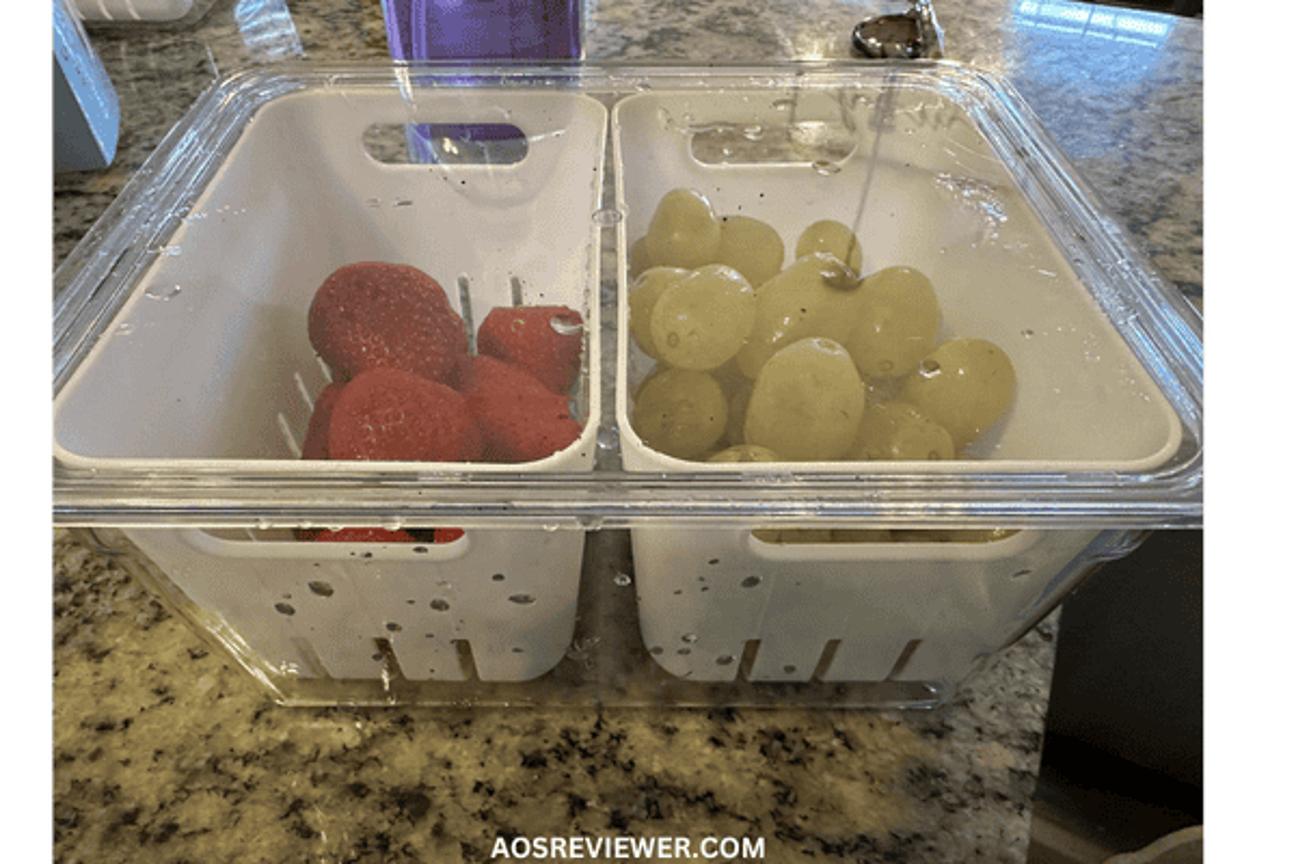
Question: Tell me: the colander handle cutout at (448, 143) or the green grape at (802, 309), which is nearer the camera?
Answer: the green grape

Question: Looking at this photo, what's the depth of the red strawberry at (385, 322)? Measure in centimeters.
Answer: 21.6 cm

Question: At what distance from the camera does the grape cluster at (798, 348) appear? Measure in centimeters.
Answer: 18.6 cm

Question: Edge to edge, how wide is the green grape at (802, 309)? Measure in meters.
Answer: 0.019 m

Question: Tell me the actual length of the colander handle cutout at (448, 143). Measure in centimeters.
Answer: 4.4 cm

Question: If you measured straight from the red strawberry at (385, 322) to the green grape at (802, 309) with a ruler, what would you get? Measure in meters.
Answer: 0.096 m

